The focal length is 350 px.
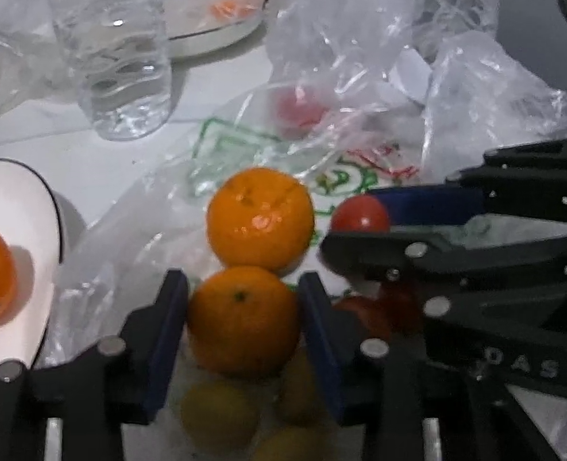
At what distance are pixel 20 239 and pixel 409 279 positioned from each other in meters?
0.18

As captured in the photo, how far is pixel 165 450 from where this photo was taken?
0.336ft

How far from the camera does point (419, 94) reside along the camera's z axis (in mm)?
161

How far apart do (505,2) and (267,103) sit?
0.51 metres

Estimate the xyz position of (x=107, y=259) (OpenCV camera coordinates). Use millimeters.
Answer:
(-56, 10, 103)

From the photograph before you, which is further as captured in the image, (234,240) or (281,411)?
(234,240)

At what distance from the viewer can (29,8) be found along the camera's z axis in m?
0.15

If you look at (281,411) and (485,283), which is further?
(281,411)

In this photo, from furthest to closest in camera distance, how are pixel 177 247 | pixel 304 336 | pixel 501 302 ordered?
pixel 177 247, pixel 304 336, pixel 501 302

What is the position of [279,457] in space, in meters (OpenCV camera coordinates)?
(0.001, 0.069, 0.090)

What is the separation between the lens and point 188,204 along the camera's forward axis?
0.16 meters

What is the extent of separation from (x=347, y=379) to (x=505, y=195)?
0.10m

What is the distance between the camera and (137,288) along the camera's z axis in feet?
0.37

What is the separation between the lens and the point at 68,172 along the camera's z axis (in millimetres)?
189

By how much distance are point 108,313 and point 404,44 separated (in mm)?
195

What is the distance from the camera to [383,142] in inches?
7.03

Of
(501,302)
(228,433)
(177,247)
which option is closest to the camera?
(501,302)

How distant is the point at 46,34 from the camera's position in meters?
0.18

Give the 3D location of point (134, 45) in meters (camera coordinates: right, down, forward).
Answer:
(-0.083, -0.104, 0.166)

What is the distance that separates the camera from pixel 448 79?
0.17 m

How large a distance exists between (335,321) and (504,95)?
17.9 cm

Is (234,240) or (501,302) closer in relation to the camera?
(501,302)

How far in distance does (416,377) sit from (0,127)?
1.085 feet
